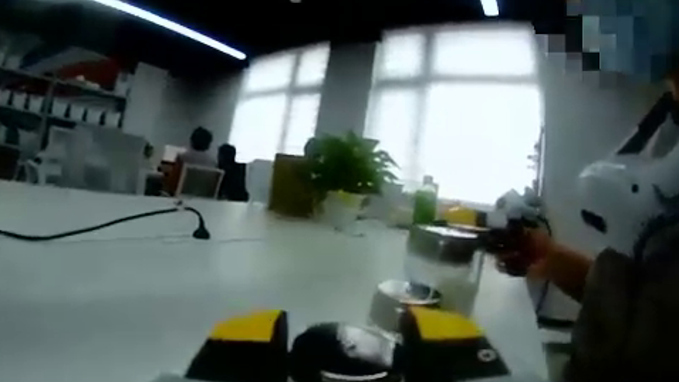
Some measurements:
1. narrower than 20 centimeters, the potted plant located at (347, 164)? Reply YES or NO.
NO
2. Farther one, the potted plant located at (347, 164) or the metal lid located at (448, 244)?
The potted plant
3. How far is the green bottle located at (426, 198) from where the picture was taken?
80.1 centimeters
